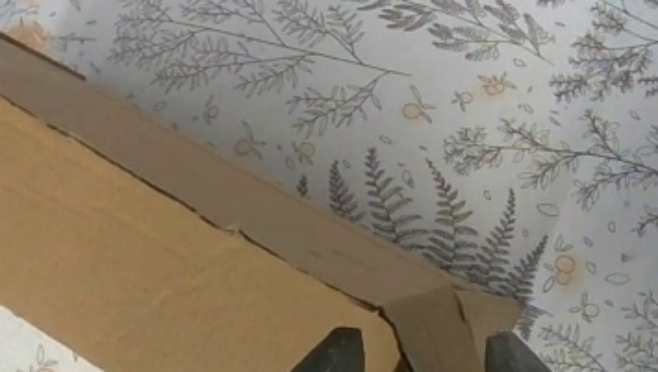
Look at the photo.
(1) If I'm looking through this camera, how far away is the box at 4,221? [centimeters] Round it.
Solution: Maybe 23 centimeters.
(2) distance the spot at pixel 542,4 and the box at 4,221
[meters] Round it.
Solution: Approximately 0.27 meters.
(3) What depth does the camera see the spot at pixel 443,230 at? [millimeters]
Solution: Roughly 382 millimeters from the viewpoint.
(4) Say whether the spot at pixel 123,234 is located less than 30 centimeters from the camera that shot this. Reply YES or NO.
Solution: YES
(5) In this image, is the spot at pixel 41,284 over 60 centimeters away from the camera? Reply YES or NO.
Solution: NO
